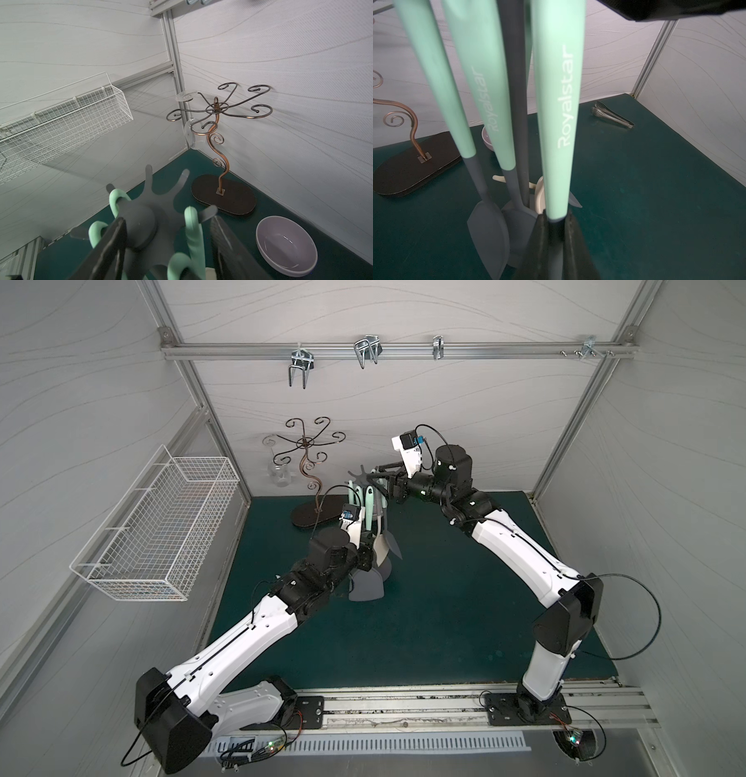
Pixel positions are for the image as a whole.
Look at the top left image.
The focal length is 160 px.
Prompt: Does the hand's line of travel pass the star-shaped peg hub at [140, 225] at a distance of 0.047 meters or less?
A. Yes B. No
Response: A

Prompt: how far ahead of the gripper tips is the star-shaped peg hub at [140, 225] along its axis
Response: 1.0 centimeters.

